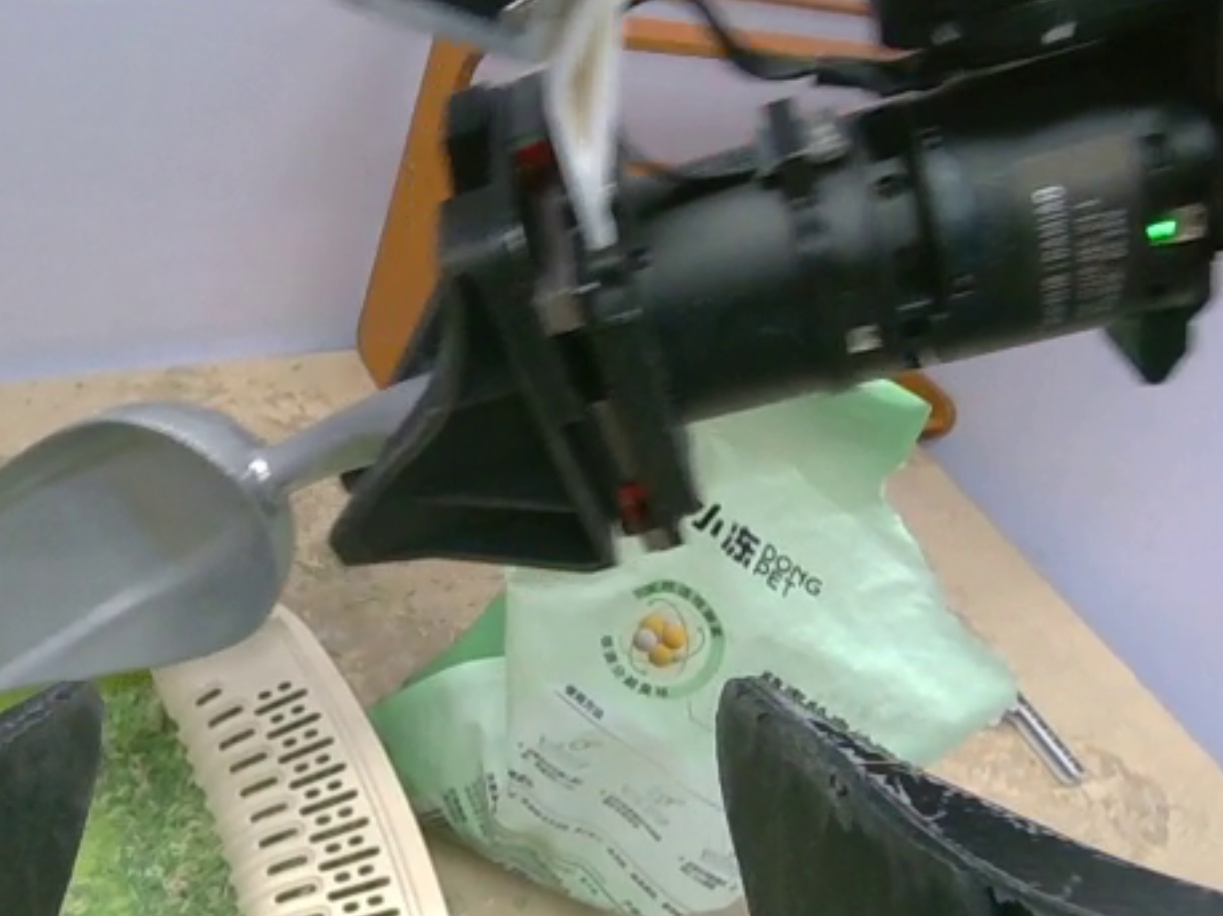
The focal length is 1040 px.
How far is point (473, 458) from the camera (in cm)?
25.0
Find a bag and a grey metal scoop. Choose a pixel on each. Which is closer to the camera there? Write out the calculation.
Bag: at (554, 738), depth ≈ 43.3 cm
Grey metal scoop: at (126, 543), depth ≈ 31.4 cm
Compare the depths: 31.4 < 43.3
Closer to the camera: grey metal scoop
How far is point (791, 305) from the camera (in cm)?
20.7
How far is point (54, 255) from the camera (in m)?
0.64
